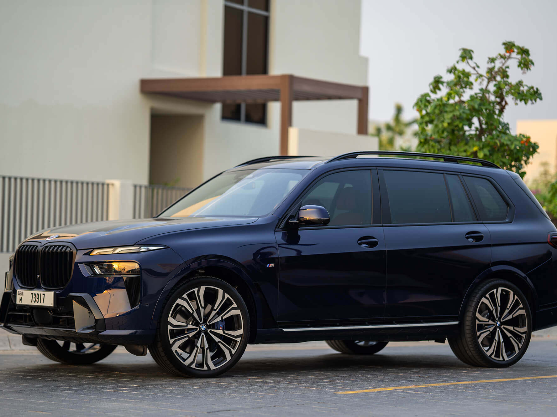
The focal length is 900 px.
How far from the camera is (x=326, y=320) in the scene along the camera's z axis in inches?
310

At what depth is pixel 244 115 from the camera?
966 inches

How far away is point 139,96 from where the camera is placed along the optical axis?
21.5 m

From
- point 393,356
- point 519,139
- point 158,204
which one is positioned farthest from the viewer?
point 158,204

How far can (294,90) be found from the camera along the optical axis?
20377mm

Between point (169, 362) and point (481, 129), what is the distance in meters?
9.30

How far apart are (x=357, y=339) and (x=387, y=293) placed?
1.64ft

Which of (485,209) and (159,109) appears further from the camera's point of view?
(159,109)

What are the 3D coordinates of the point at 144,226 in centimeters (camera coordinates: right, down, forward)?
(-110, 15, 739)

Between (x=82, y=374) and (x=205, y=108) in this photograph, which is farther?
(x=205, y=108)

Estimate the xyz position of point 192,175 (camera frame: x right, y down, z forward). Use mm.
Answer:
(-2220, -867, 23194)

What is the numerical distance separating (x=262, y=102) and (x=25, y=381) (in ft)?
54.1

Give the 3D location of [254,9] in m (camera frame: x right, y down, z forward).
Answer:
(-0.66, -5.46, 24.59)

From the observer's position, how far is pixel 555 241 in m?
9.32

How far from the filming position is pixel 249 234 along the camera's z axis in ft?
24.8

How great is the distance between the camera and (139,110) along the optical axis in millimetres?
21534

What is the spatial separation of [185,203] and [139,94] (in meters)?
13.3

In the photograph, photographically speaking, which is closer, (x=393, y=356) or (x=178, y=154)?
(x=393, y=356)

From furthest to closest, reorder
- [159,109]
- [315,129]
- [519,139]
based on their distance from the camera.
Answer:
[315,129] > [159,109] > [519,139]

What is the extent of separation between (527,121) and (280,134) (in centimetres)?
3469

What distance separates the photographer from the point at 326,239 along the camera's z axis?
7881mm

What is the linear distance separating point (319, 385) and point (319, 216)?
1403mm

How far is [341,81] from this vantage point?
27274 millimetres
